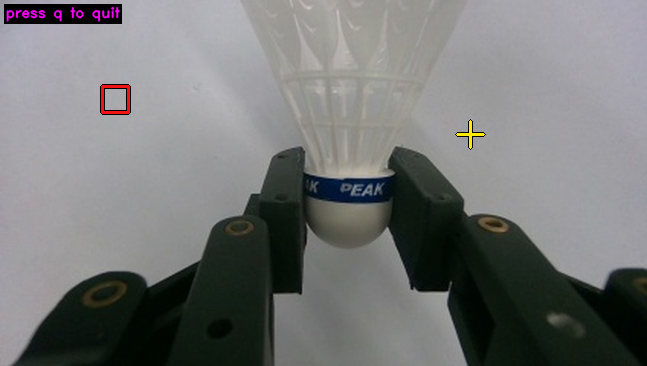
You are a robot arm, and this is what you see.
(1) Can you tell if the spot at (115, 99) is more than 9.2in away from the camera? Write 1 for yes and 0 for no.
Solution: 0
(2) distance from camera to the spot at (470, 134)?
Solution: Depth: 5.9in.
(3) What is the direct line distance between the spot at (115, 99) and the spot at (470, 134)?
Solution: Close to 6.5in.
